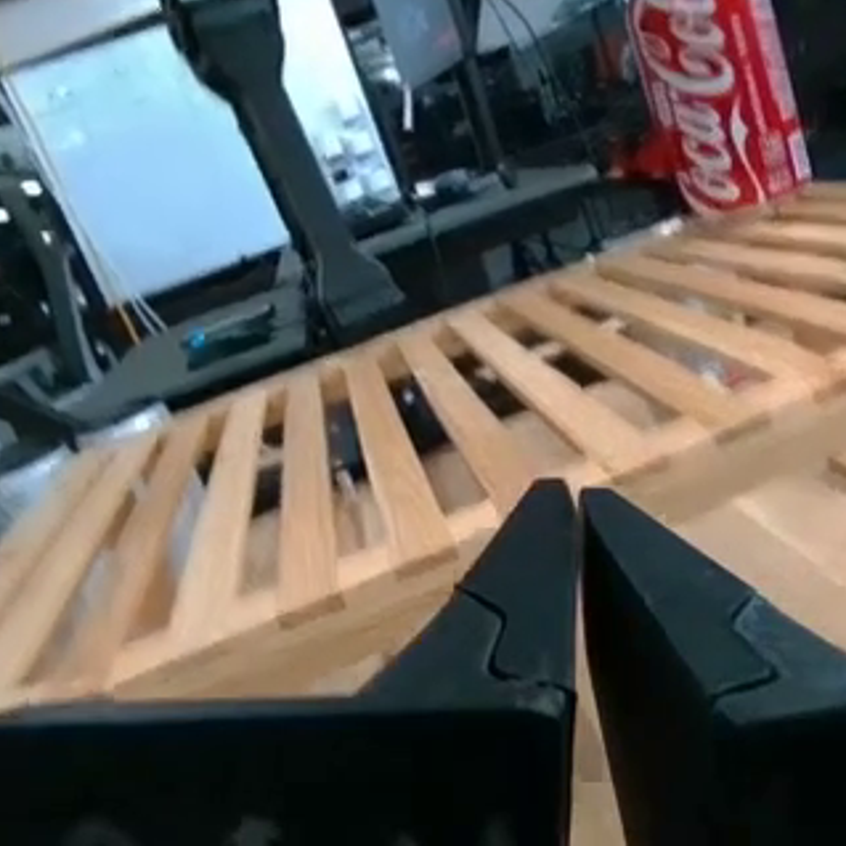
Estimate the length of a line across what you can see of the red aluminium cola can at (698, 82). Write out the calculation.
Real size ≈ 6.0 cm
Edges: (648, 95), (784, 61)
Apparent size = √((784 - 648)² + (95 - 61)²) = 140 px
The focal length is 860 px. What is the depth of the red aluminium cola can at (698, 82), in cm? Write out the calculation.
Distance from the camera = focal length × real size / apparent size = 860 × 6.0 / 140 = 36.9 cm
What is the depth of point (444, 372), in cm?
28.8
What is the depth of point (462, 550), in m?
0.176
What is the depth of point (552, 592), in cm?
7.4
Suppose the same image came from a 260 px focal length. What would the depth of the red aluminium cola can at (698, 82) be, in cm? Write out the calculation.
Distance from the camera = focal length × real size / apparent size = 260 × 6.0 / 140 = 11.1 cm
